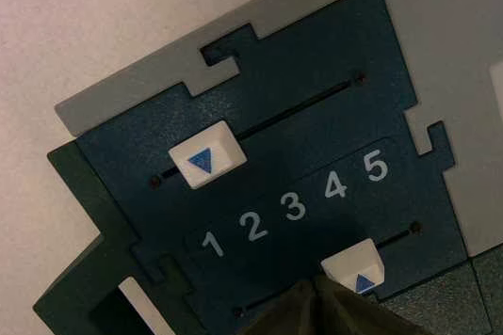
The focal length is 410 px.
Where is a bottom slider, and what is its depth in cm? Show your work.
Position in the image: (354, 266)
Edges: (345, 249), (366, 291)
Size in pixels = sqrt((366 - 345)**2 + (291 - 249)**2) = 47 px
Actual size ~ 1.6 cm
Depth = focal length * actual size / size in pixels = 410 * 1.6 / 47 = 14.0 cm
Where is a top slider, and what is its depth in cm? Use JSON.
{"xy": [206, 164], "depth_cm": 11.3}
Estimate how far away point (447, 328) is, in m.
0.16
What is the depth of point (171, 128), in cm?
12.3
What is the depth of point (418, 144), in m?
0.13
